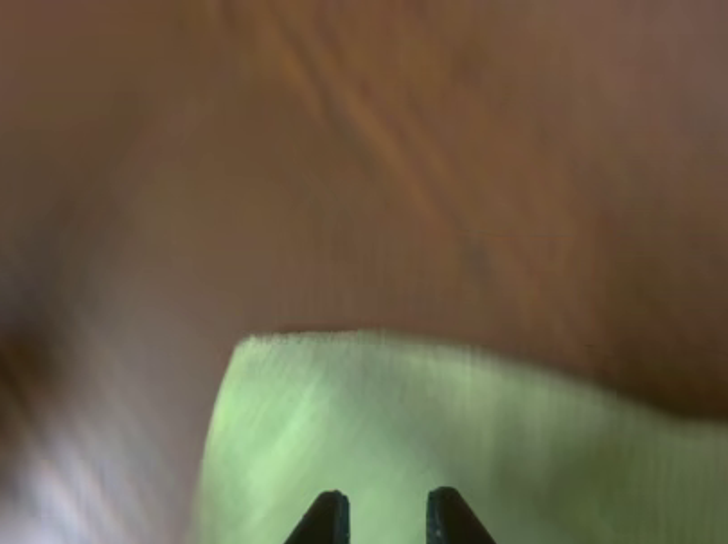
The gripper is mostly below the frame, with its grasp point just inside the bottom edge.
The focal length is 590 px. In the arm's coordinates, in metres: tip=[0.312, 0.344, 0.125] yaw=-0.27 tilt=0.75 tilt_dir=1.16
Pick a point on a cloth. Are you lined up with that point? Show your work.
Cloth: pixel (687, 537)
Spot straight below the gripper: (334, 520)
Offset right in the picture ≈ 0.145 m
Offset up in the picture ≈ -0.007 m
Picture right, in the arm's axes = (cos(yaw), sin(yaw)) = (cos(-0.27), sin(-0.27)) = (0.964, -0.267)
Picture up, in the arm's axes = (-sin(yaw), cos(yaw)) = (0.267, 0.964)
Move = offset right · picture right + offset up · picture up = 0.145 · (0.964, -0.267) + (-0.007) · (0.267, 0.964) = (0.138, -0.045) m
Target = tip + move = (0.312, 0.344) + (0.138, -0.045) = (0.450, 0.299) m
Distance to move = √(0.138² + (-0.045)²) = 0.145 m
Lined up (within 0.02 m)? 0.145 ≥ 0.02, so no
